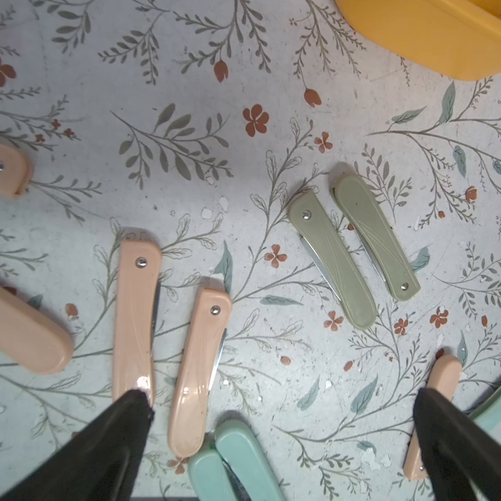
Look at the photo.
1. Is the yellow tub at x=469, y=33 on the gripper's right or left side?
The yellow tub at x=469, y=33? right.
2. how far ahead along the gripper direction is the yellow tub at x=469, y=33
0.107m from the fingertips.
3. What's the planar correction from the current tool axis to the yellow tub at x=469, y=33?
The gripper should go 0.089m right and 0.110m up.
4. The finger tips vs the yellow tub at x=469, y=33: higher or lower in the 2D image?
In the 2D image, the finger tips appear lower than the yellow tub at x=469, y=33.
